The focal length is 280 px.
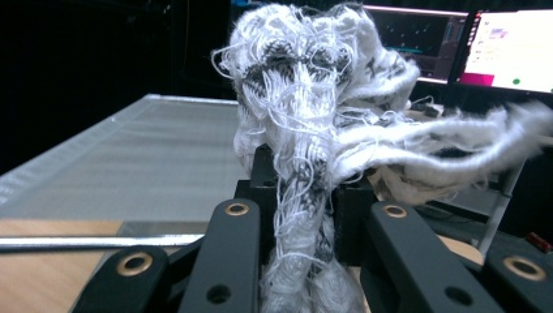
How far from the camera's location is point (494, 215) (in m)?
1.449

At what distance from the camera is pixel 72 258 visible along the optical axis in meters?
0.395

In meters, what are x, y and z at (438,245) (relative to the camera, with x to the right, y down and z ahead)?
(0.035, 0.019, 0.061)

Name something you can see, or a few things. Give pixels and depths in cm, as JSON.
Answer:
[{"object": "cloth", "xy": [307, 150], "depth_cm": 8.3}]

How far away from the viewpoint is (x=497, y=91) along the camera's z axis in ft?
4.411

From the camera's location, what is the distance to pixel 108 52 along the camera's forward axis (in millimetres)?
1302

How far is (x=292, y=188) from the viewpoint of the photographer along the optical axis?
8.1 cm

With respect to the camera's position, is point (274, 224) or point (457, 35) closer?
point (274, 224)

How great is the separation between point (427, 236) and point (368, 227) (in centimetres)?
1.5

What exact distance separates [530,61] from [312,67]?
5.386 feet

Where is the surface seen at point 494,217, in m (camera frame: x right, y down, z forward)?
(1.129, 0.314, 1.449)

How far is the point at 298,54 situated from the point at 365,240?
0.058 metres

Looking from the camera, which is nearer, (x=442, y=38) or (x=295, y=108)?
(x=295, y=108)

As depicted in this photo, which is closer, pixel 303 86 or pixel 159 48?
pixel 303 86

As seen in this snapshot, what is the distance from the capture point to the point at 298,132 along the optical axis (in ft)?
0.277

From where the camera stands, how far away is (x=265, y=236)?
0.262ft

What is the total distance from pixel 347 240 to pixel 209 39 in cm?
160.1

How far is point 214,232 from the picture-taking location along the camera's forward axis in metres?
0.064
